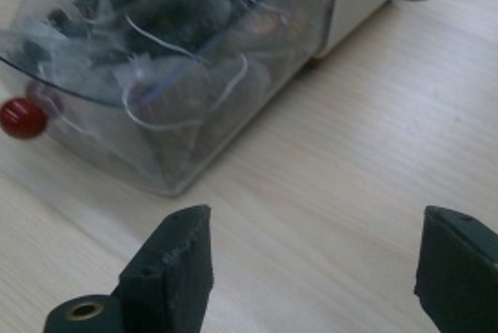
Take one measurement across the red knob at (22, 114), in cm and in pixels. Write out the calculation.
True size ≈ 1.6 cm
Edges: (22, 99), (22, 139)
Apparent size = 139 - 99 = 40 px
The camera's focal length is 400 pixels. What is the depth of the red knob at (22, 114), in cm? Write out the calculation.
Distance = focal length * true size / apparent size = 400 * 1.6 / 40 = 16.0 cm
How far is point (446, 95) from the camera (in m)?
0.242
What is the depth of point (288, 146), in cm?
20.6
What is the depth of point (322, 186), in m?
0.193
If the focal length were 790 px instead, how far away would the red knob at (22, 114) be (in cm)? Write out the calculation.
Distance = focal length * true size / apparent size = 790 * 1.6 / 40 = 31.6 cm
